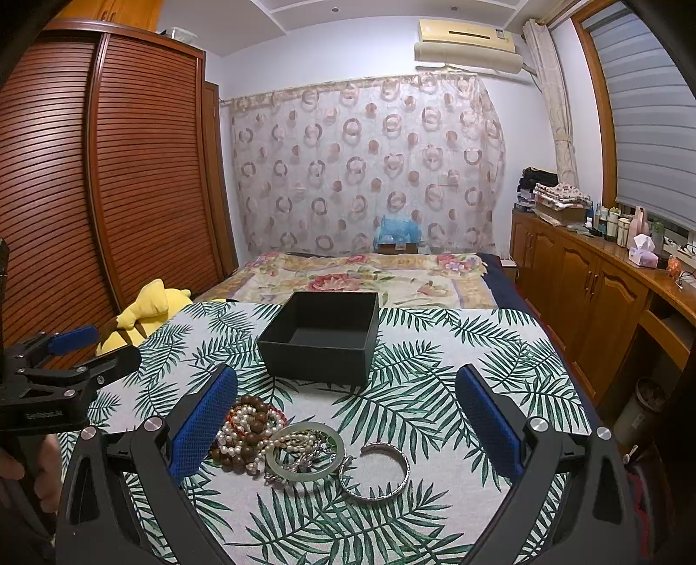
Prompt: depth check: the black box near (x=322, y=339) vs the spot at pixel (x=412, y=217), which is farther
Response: spot at pixel (x=412, y=217)

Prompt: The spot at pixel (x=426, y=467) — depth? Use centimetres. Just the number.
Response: 19.4

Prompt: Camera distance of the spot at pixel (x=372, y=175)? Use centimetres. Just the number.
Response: 198.6

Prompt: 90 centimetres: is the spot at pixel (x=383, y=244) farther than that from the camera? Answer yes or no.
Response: Yes.

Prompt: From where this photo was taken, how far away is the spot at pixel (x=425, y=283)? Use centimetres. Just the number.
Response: 121.4

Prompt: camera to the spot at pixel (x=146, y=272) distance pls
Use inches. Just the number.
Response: 35.5

